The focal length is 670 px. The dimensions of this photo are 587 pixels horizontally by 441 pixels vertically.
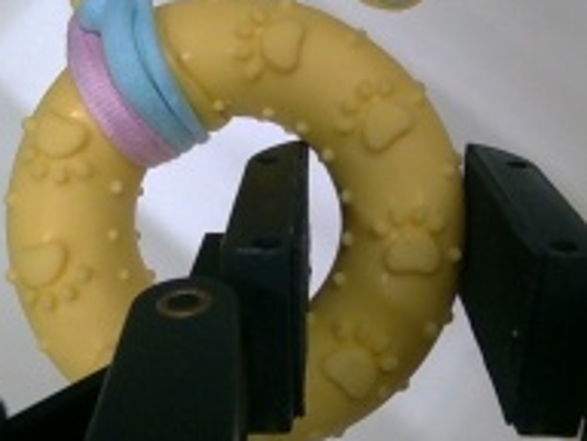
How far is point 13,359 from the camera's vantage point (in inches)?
10.02

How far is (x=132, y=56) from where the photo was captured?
91 millimetres

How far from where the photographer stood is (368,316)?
0.095 meters

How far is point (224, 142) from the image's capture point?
0.881 feet

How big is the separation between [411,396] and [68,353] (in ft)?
0.588

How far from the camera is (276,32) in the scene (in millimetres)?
93

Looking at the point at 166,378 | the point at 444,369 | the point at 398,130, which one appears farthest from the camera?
the point at 444,369

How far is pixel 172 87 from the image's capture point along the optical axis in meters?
0.092

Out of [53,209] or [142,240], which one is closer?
[53,209]

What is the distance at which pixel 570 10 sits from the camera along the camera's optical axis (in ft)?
0.630

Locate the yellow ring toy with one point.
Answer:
(87, 249)

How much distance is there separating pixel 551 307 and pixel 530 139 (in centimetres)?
19.3

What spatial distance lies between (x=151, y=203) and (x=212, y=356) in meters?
0.209

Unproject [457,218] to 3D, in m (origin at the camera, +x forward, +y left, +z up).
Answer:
(0.095, -0.024, 0.000)

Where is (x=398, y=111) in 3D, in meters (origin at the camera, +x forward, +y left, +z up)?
(0.093, -0.015, 0.015)

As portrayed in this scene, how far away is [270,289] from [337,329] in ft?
0.077

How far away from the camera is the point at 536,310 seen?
7.4cm

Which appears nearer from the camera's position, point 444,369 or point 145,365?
point 145,365
